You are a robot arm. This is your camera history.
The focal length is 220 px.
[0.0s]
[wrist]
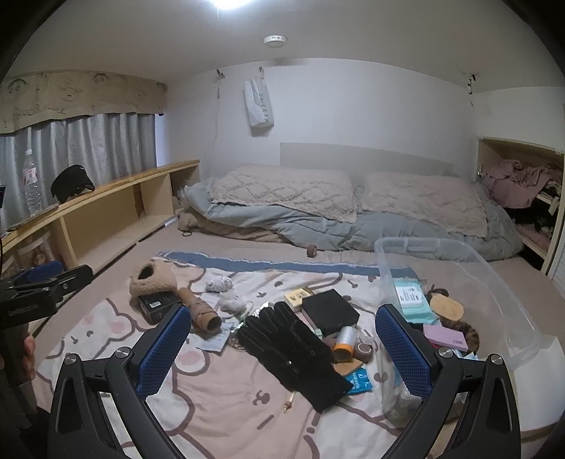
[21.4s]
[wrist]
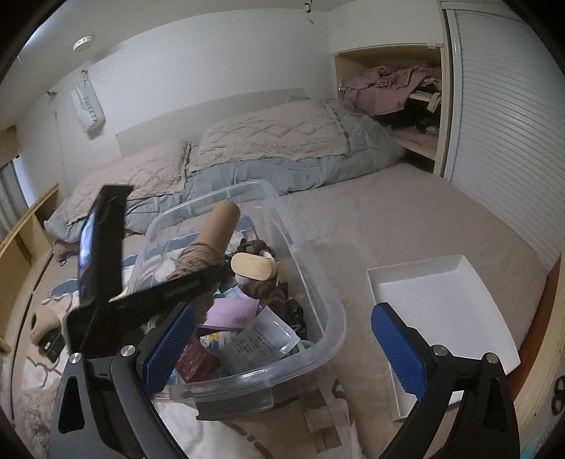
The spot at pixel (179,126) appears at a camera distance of 0.99 meters.
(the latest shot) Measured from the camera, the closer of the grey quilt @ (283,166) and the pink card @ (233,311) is the pink card.
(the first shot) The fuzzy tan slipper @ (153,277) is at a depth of 0.49 meters.
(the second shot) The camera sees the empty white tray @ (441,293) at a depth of 0.40 meters.
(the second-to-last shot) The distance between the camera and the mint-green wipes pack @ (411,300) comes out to 0.38 meters.
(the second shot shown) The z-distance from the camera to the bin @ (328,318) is 0.19 meters.
